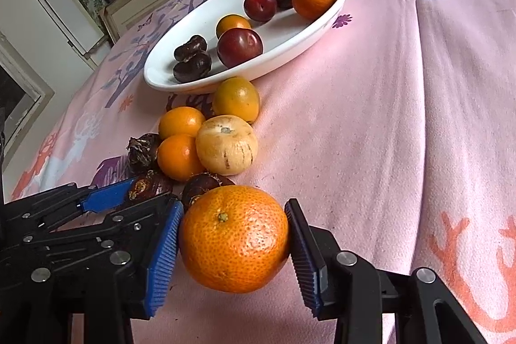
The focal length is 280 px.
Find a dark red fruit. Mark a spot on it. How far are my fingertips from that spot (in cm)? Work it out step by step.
Where the fingertips would meet: pixel (237, 212), depth: about 12.9 cm
Dark red fruit: pixel (238, 45), depth: about 22.8 cm
Ahead = object depth - fingertip depth = 22.8 - 12.9 = 9.9 cm
Right of the fingertips: about 0.2 cm
Down from the fingertips: about -11.4 cm
Total distance = sqrt(ahead^2 + right^2 + down^2) = sqrt(9.9^2 + 0.2^2 + (-11.4)^2) = 15.1 cm
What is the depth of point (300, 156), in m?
0.17
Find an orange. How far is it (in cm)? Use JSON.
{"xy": [233, 232], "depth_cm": 9.3}
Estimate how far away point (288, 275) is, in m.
0.12
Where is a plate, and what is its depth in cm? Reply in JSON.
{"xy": [281, 47], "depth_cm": 19.9}
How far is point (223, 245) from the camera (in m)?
0.09
